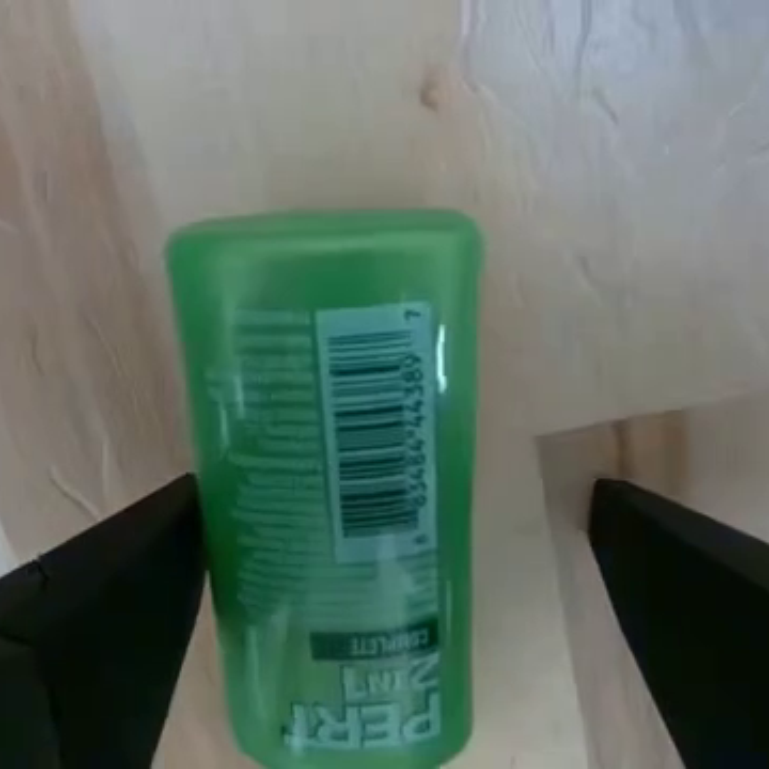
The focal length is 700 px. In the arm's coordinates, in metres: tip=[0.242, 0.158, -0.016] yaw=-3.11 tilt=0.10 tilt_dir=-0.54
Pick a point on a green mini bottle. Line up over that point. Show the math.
Green mini bottle: pixel (330, 471)
Spot straight below the gripper: (407, 506)
Gap right in the image ≈ -0.009 m
Gap up in the image ≈ 0.016 m
Image right, in the arm's axes = (cos(yaw), sin(yaw)) = (cos(-3.11), sin(-3.11)) = (-1.000, -0.032)
Image up, in the arm's axes = (-sin(yaw), cos(yaw)) = (0.032, -1.000)
Move = gap right × image right + gap up × image up = -0.009 × (-1.000, -0.032) + 0.016 × (0.032, -1.000) = (0.010, -0.016) m
New position = tip + move = (0.242, 0.158) + (0.010, -0.016) = (0.252, 0.142) m
Distance to move = √(0.010² + (-0.016)²) = 0.019 m
Lined up to begin with (within 0.02 m)? 0.019 < 0.02, so yes
